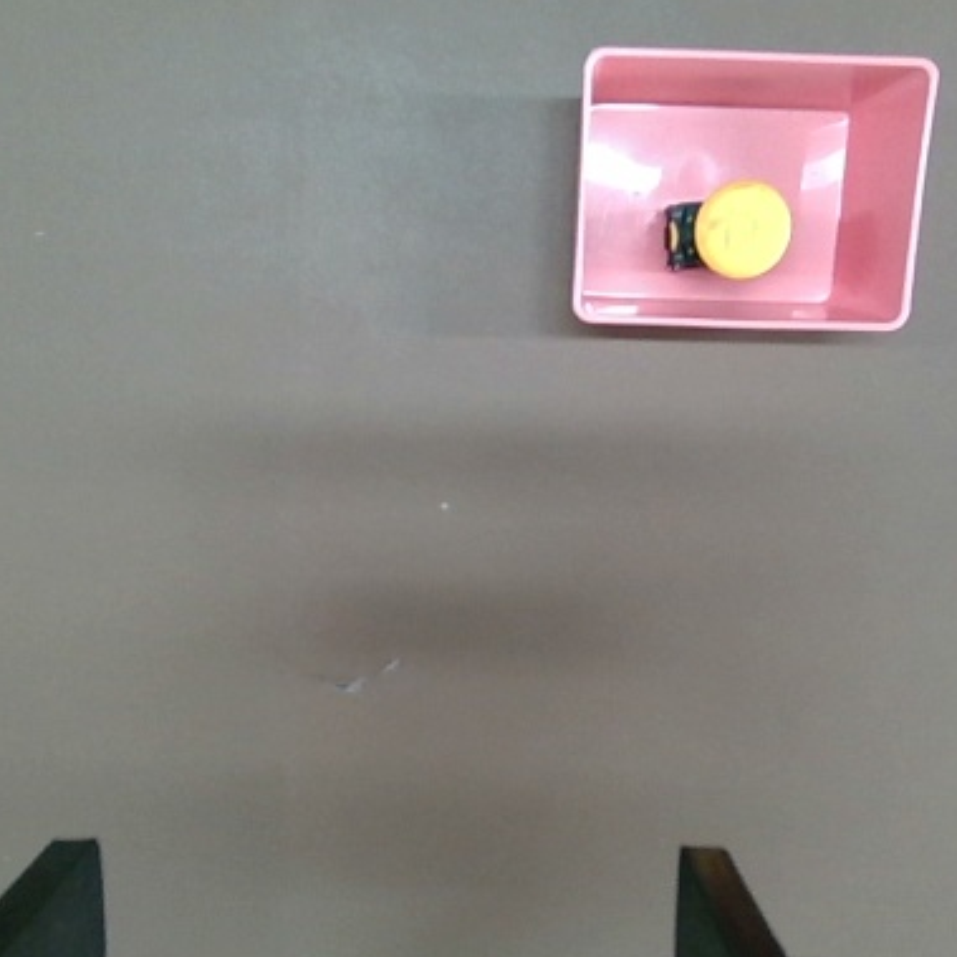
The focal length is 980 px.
For the next grasp on the pink bin at column 677, row 122, shift left or shift right?
=> Right
For the next grasp on the yellow button at column 746, row 223, shift left or shift right?
=> Right
In the gripper frame, what's the up/down move from the current aim to the pink bin at column 677, row 122?
=> 21.1 cm up
